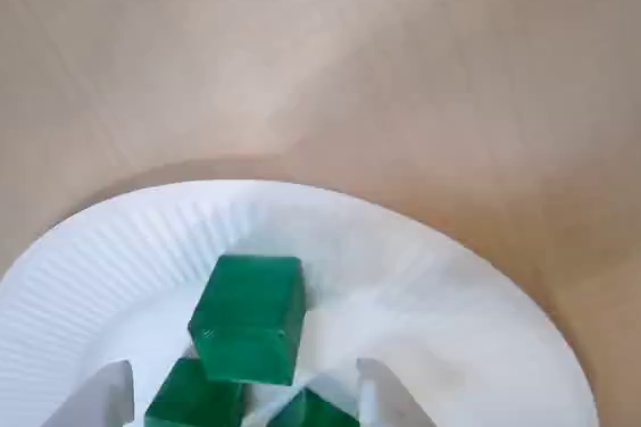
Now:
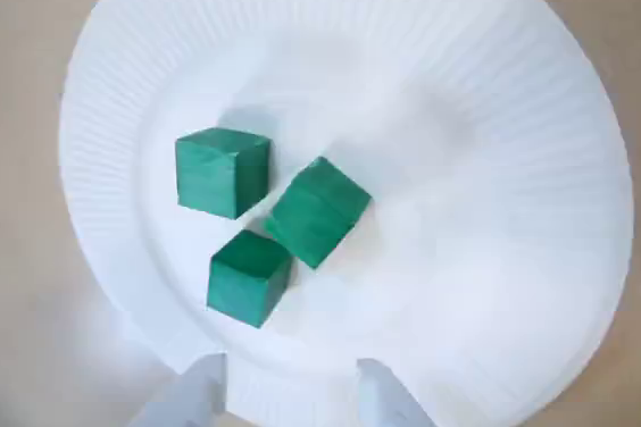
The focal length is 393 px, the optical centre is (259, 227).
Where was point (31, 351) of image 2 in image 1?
out of view
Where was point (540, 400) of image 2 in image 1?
out of view
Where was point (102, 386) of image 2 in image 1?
out of view
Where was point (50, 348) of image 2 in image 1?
out of view
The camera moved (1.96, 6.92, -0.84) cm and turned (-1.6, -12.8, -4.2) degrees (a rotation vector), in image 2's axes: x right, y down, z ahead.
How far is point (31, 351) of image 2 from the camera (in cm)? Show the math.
Same point in image 1: out of view, so can't triangulate
Depth by eye ≈ 28.9 cm
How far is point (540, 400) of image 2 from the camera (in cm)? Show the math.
Same point in image 1: out of view, so can't triangulate
Depth by eye ≈ 13.3 cm
